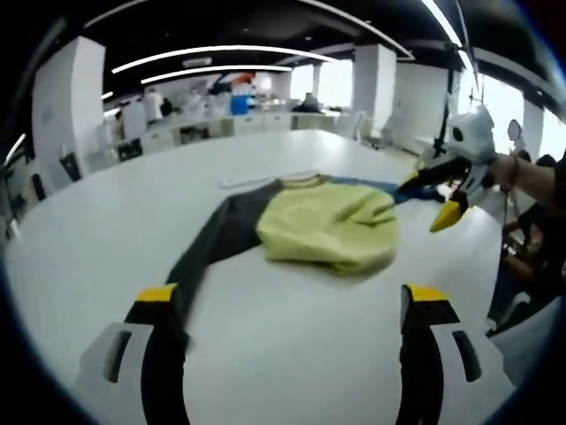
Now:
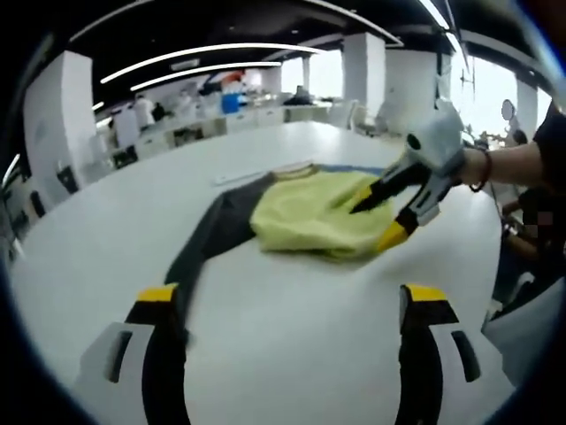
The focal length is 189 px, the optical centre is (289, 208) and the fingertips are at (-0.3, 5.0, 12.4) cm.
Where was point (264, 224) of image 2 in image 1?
[271, 232]
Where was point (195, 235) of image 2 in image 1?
[200, 237]
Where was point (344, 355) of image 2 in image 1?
[344, 364]
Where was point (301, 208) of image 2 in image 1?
[308, 219]
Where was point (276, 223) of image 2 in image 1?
[283, 232]
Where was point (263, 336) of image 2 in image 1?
[266, 343]
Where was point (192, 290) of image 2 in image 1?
[194, 294]
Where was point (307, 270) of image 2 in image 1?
[311, 281]
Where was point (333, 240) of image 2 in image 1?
[339, 253]
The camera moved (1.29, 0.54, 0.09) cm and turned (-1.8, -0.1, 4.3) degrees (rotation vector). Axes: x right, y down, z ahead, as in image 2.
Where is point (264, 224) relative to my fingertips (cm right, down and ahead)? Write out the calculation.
Same point in image 1: (271, 232)
Lens distortion: small
Corrected for the turn = (271, 232) rotated by (1.8, 0.1, -4.3) degrees = (273, 227)
Parallax in x = 273 - 264 = 9 px, too small to triangulate
Estimated depth ≈ 28.6 cm
Right of the camera = (x - centre x) * depth / focal length = (264 - 289) * 28.6 / 189 = -3.8 cm
Down from the camera = (y - centre y) * depth / focal length = (224 - 208) * 28.6 / 189 = 2.4 cm
From the fingertips = (right, down, depth) - fingertips = (-3.8, 2.4, 28.6) - (-0.3, 5.0, 12.4) = (-3.5, -2.6, 16.2) cm
Between the fingers? no
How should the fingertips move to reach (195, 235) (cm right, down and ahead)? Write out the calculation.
Same point in image 1: (200, 237)
Lens distortion: small
Corrected for the turn = (200, 237) rotated by (1.8, 0.1, -4.3) degrees = (203, 237)
Parallax in x = 203 - 195 = 8 px, too small to triangulate
Estimated depth ≈ 28.0 cm
Right of the camera ≈ -15.5 cm
Down from the camera ≈ 4.4 cm
From the fingertips = (right, down, depth) - fingertips = (-15.5, 4.4, 28.0) - (-0.3, 5.0, 12.4) = (-15.2, -0.6, 15.6) cm
Between the fingers? no
